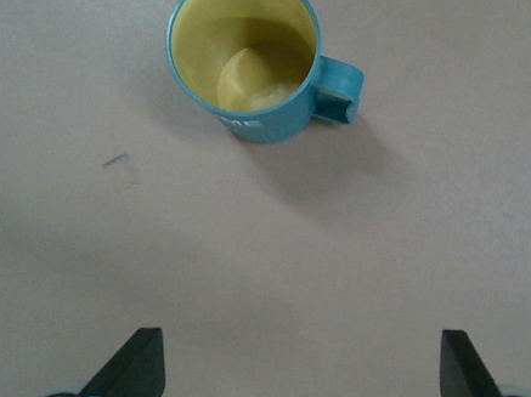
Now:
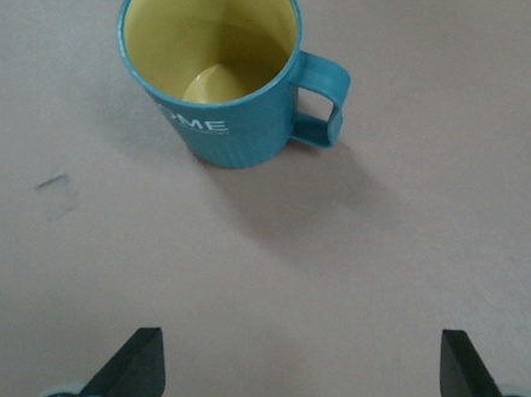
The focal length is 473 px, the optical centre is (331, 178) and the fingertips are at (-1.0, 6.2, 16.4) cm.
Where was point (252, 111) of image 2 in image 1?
[281, 112]
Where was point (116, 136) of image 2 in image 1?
[164, 117]
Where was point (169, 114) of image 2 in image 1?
[211, 112]
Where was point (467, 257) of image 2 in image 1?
[467, 214]
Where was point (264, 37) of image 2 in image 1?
[287, 27]
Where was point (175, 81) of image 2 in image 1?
[210, 73]
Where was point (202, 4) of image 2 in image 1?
[231, 7]
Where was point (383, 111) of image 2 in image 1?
[396, 86]
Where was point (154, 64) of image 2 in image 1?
[193, 65]
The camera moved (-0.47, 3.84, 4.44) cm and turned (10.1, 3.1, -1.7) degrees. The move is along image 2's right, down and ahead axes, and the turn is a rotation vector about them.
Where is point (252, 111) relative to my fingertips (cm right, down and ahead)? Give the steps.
In image 1: (281, 112)
Lens distortion: small
Corrected for the turn = (281, 112) rotated by (-10.1, -3.1, 1.7) degrees = (256, 194)
Shift in y = 194 - 111 = 83 px
Pixels from centre = 194 - 178 = 16 px
Depth = (focal length × move down - pixels from centre × move ahead) / shift = (473 × 3.84 - 16 × 4.44) / 83 = (1816.32 - 71.04) / 83 = 1745.28 / 83 = 21.0 cm
Right of the camera = (x - centre x) × depth / focal length = (252 - 331) × 21.0 / 473 = -3.5 cm
Down from the camera = (y - centre y) × depth / focal length = (111 - 178) × 21.0 / 473 = -3.0 cm
Offset = (right, down, depth) - fingertips = (-3.5, -3.0, 21.0) - (-1.0, 6.2, 16.4) = (-2.5, -9.2, 4.6) cm
If I closed now, would that point be between the fingertips? no
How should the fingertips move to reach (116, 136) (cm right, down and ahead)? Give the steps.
In image 1: (164, 117)
Lens distortion: small
Corrected for the turn = (164, 117) rotated by (-10.1, -3.1, 1.7) degrees = (137, 195)
Shift in y = 195 - 136 = 59 px
Pixels from centre = 195 - 178 = 17 px
Depth = (focal length × move down - pixels from centre × move ahead) / shift = (473 × 3.84 - 17 × 4.44) / 59 = (1816.32 - 75.48) / 59 = 1740.84 / 59 = 29.5 cm
Right of the camera ≈ -13.6 cm
Down from the camera ≈ -2.7 cm
Offset = (right, down, depth) - fingertips = (-13.6, -2.7, 29.5) - (-1.0, 6.2, 16.4) = (-12.6, -8.9, 13.1) cm
If I closed now, would that point be between the fingertips? no
